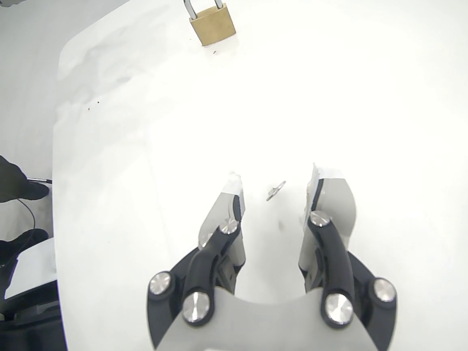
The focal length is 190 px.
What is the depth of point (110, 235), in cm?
19.2
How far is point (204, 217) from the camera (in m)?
0.17
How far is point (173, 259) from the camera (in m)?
0.17
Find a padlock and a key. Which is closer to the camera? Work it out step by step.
Padlock: pixel (211, 22), depth ≈ 21.3 cm
Key: pixel (276, 189), depth ≈ 16.2 cm
Depths: 16.2 < 21.3
Answer: key
